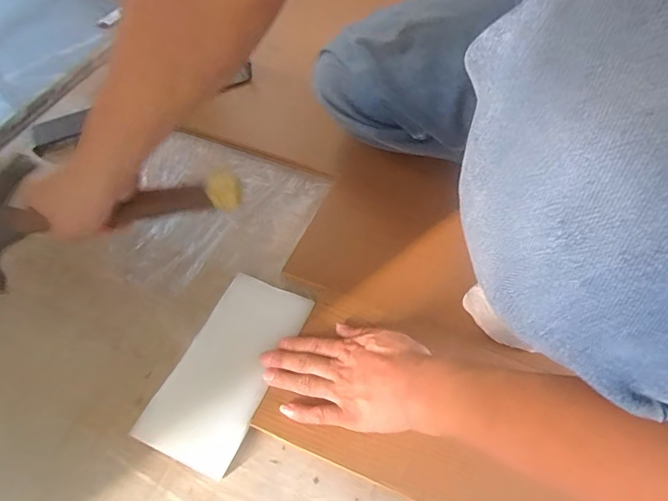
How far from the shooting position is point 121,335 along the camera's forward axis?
54.7cm

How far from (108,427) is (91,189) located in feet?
0.80

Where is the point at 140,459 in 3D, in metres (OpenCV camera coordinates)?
(-0.190, 0.209, 0.471)

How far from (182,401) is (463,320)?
1.018 feet

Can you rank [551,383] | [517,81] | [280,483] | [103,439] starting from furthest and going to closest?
1. [103,439]
2. [280,483]
3. [551,383]
4. [517,81]

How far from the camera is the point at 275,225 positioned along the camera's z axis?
2.015 feet

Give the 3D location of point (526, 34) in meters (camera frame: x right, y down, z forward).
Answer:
(0.048, -0.053, 0.107)

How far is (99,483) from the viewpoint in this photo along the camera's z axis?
1.509 ft

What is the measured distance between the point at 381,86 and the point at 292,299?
0.26 meters

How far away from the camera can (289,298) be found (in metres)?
0.53

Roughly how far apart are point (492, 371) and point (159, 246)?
45.1 cm

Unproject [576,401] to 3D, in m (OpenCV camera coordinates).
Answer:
(0.144, 0.090, 0.250)

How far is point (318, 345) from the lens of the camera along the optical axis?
0.47m

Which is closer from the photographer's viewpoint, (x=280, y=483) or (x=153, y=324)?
(x=280, y=483)

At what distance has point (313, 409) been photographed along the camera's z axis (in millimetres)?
435

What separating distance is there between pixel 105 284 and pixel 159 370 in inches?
5.71

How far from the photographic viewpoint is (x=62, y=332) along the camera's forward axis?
560 millimetres

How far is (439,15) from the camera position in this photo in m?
0.48

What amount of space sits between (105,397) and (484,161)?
509 millimetres

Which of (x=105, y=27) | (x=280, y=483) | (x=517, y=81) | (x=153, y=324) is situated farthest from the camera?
(x=105, y=27)

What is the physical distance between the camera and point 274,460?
1.477 feet

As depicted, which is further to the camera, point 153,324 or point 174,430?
point 153,324
